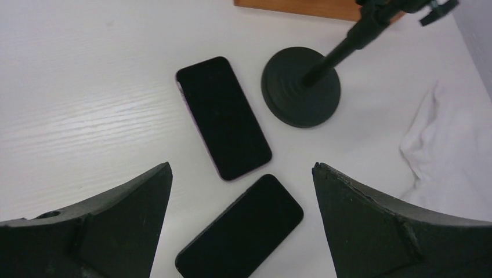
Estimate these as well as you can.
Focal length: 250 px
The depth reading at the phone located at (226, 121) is 12 inches.
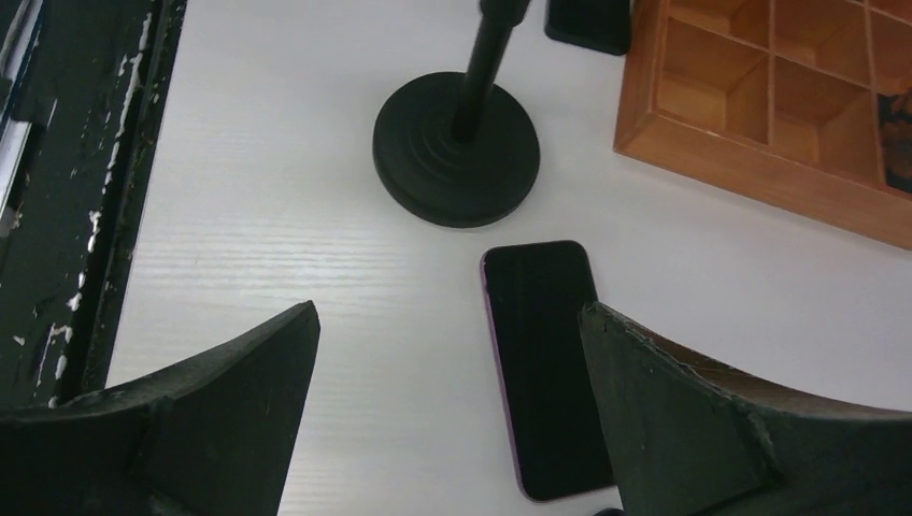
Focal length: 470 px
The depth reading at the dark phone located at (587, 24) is 14 inches.
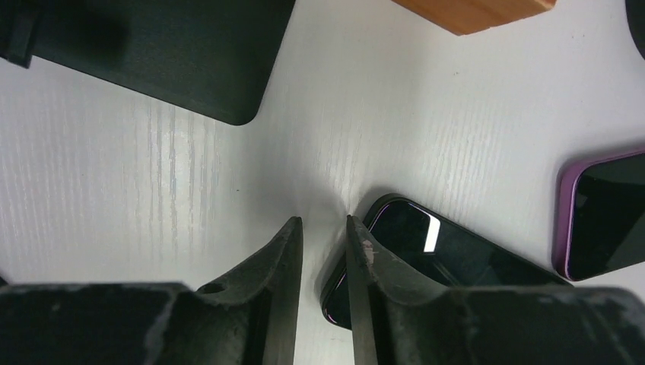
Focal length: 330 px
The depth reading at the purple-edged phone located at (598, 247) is 7 inches.
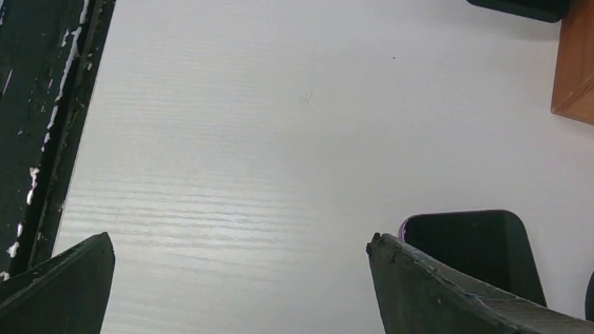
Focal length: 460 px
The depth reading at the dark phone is 10 inches.
